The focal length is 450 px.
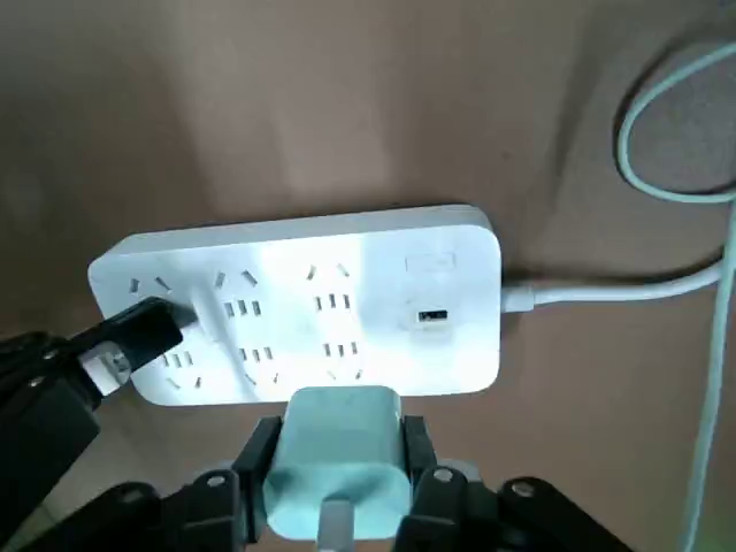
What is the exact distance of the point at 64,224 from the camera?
215mm

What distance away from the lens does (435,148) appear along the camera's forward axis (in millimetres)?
192

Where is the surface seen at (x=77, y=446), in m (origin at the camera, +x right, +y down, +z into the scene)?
(-0.101, 0.059, 0.153)

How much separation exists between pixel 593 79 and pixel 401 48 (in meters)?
0.078

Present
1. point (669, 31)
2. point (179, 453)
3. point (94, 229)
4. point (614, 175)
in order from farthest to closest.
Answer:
point (179, 453), point (94, 229), point (614, 175), point (669, 31)

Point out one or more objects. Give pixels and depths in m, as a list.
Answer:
- teal phone charger (334, 454): 0.129 m
- power strip (312, 305): 0.196 m

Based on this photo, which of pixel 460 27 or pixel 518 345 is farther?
pixel 518 345

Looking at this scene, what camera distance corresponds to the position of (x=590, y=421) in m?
0.258

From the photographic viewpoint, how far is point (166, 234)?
20.8cm

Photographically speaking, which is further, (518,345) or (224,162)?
(518,345)

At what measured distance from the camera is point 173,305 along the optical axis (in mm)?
200

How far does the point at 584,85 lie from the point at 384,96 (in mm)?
81

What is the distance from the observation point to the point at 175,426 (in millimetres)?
273

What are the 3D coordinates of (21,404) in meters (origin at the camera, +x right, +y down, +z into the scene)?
(-0.111, 0.040, 0.140)

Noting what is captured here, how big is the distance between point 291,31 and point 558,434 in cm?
25.4

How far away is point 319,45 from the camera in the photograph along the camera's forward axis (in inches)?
6.93

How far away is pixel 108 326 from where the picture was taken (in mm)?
181

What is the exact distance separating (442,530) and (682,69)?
7.58 inches
